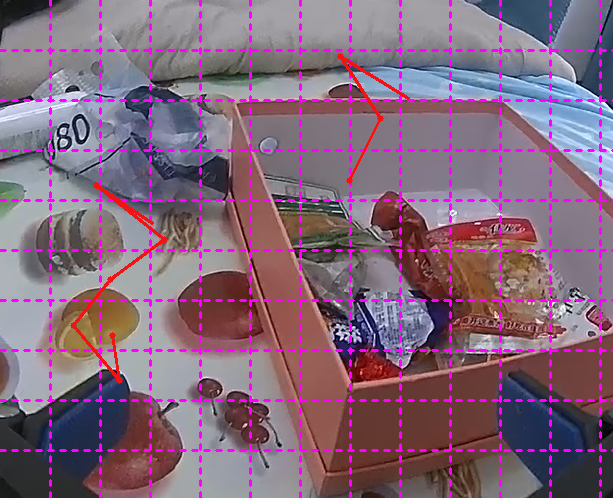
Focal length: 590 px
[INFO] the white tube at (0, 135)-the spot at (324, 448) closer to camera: the spot at (324, 448)
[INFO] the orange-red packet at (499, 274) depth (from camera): 0.464 m
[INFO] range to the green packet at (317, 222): 0.522 m
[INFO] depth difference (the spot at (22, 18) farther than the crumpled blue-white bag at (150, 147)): 0.170 m
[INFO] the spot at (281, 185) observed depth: 0.591 m
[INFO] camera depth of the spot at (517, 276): 0.463 m
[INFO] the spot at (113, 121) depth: 0.554 m
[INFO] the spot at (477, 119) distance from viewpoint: 0.614 m
